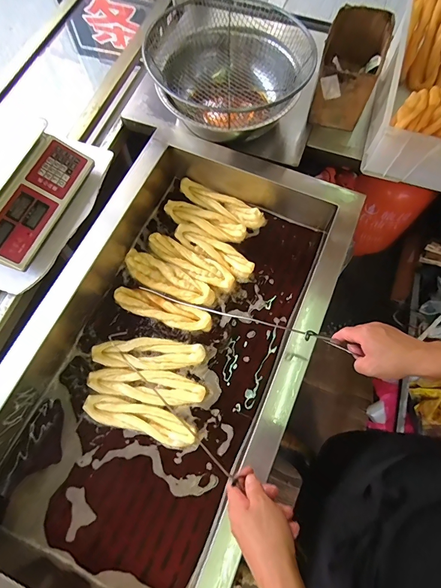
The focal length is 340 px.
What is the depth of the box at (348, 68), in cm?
88.0
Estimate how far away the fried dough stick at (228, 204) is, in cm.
91.4
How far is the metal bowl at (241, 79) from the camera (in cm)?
84.6
